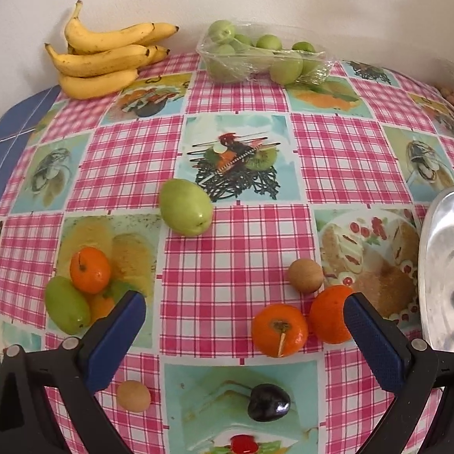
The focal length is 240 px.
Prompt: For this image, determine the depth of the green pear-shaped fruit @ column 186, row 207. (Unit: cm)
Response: 16.6

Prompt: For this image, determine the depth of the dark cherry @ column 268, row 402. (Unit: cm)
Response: 12.0

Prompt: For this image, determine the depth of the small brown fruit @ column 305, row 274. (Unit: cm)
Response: 15.8

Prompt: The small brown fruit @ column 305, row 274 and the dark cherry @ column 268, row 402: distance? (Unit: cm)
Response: 9.2

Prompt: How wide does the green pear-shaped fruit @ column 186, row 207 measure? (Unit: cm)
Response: 4.2

